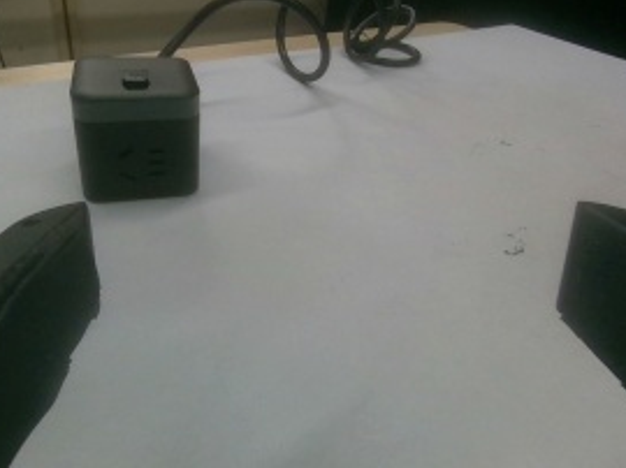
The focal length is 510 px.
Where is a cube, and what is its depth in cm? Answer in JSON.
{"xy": [135, 128], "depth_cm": 23.8}
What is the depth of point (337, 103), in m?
0.39
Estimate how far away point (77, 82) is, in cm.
23.9
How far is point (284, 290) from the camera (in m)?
0.21
